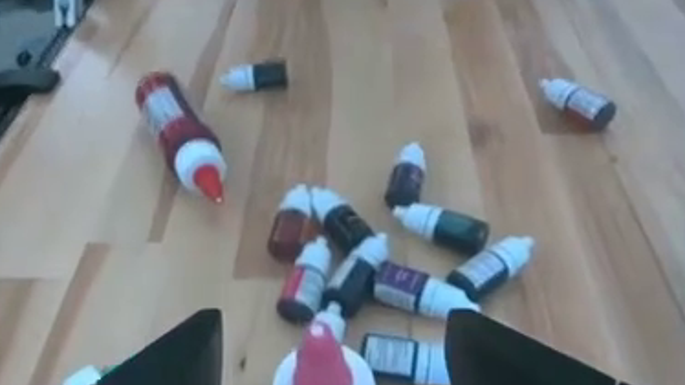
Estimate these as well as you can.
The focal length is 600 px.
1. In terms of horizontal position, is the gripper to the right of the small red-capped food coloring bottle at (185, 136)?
yes
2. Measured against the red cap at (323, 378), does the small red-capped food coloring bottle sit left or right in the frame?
left
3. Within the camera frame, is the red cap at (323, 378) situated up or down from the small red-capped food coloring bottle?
down
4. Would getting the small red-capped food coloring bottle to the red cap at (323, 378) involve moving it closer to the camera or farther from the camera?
closer
